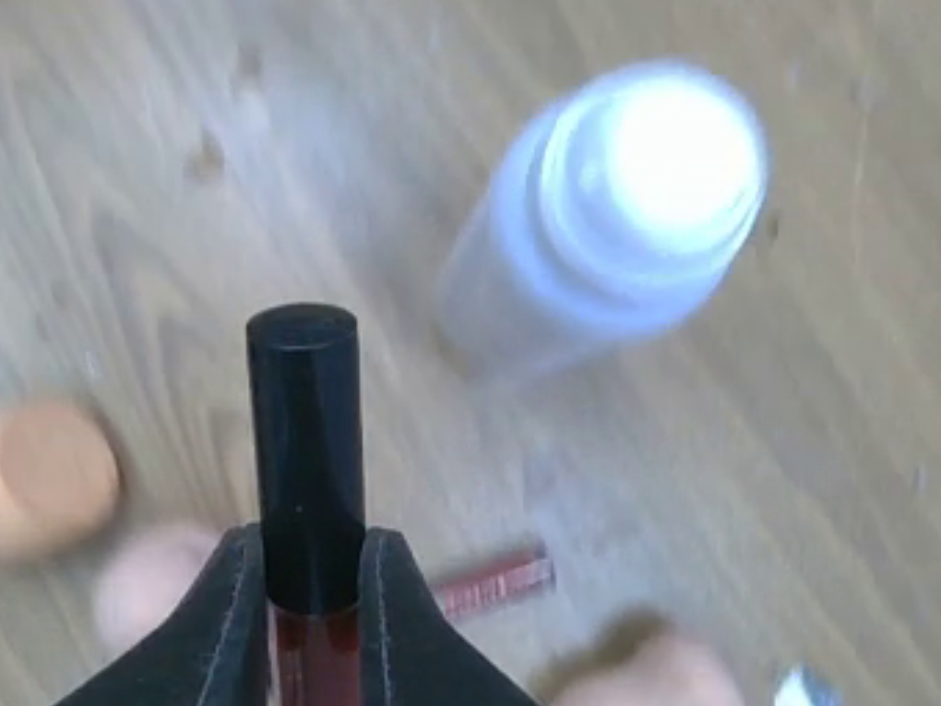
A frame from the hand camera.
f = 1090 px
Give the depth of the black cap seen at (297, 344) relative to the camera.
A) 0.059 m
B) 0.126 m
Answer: B) 0.126 m
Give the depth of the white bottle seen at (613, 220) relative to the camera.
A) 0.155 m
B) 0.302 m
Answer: A) 0.155 m
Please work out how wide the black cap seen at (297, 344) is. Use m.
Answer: 0.012 m
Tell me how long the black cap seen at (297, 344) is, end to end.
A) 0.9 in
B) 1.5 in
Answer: B) 1.5 in
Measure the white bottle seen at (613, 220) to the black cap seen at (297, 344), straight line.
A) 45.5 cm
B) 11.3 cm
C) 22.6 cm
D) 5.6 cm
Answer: D) 5.6 cm
